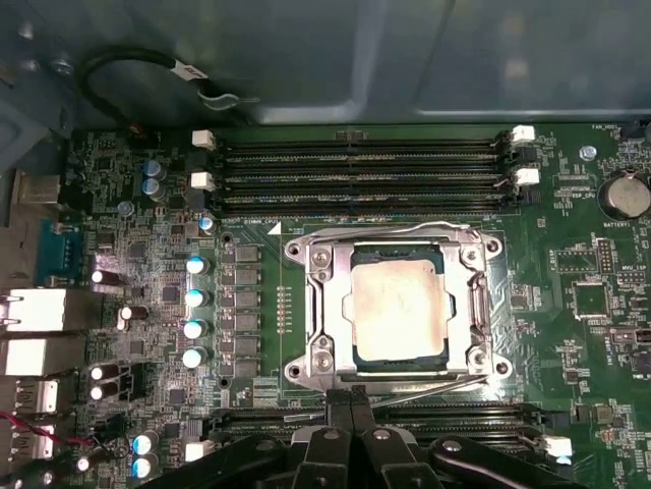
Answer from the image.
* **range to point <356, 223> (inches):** 7.6
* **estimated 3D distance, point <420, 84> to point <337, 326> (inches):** 4.3
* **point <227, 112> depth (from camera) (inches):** 7.6
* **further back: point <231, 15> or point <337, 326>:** point <337, 326>
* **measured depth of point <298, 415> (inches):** 7.0
